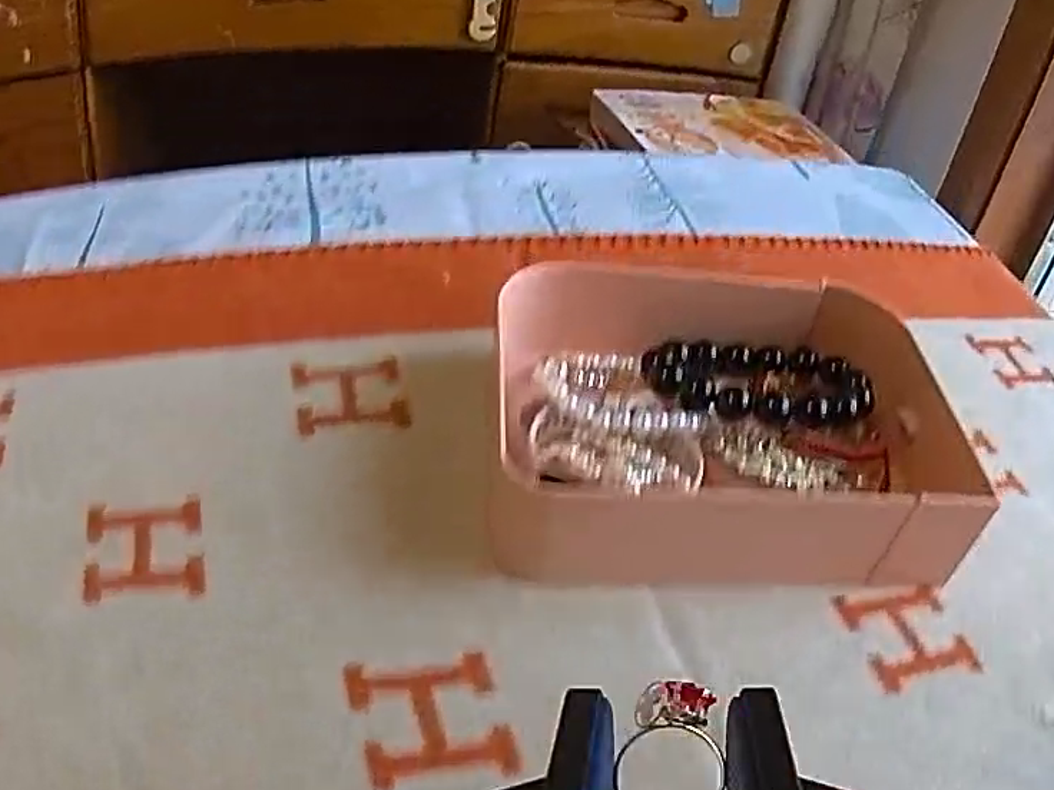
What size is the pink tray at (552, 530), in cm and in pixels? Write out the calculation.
Actual size ≈ 18.5 cm
Edges: (500, 420), (967, 440)
Size in the image = sqrt((967 - 500)^2 + (440 - 420)^2) = 467 px
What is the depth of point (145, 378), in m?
0.329
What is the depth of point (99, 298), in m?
0.356
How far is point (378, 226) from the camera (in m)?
0.436
